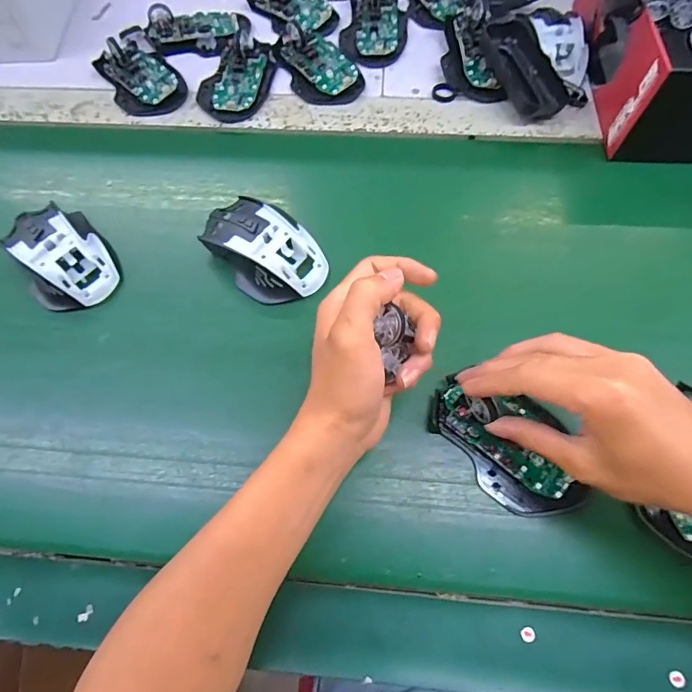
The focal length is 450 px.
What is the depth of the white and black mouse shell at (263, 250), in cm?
38.5
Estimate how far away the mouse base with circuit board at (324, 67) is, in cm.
48.5
